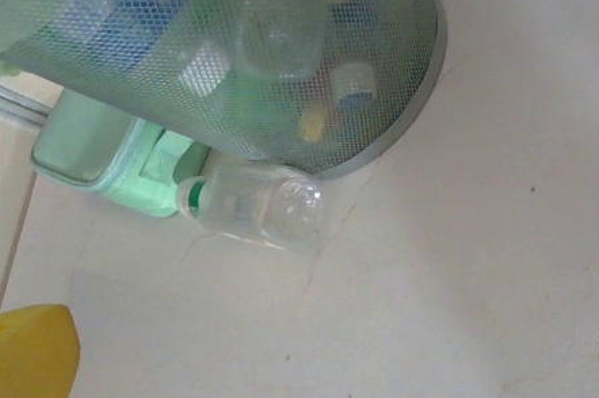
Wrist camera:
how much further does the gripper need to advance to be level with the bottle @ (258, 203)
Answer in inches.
Approximately 10.2 inches.
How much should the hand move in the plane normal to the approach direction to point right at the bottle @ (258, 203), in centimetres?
Left 5.8 centimetres, down 14.2 centimetres.
